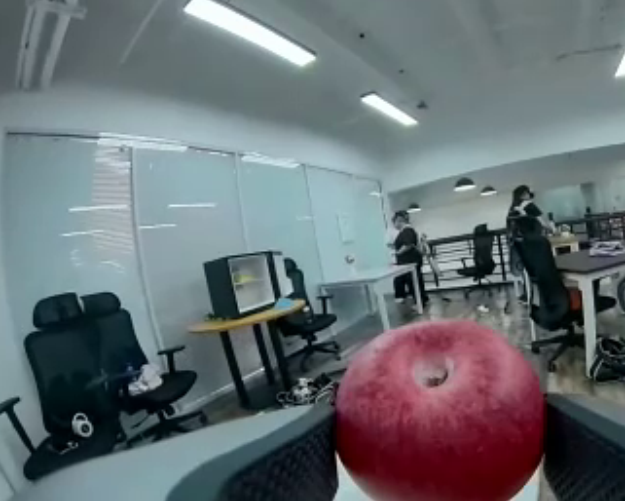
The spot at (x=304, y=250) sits 3.89m from the camera.
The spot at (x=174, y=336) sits 2.61m from the camera.
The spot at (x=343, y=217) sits 4.54m from the camera.
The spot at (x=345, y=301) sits 4.21m from the camera.
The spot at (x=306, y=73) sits 3.63m from the camera.
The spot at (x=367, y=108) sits 4.66m from the camera.
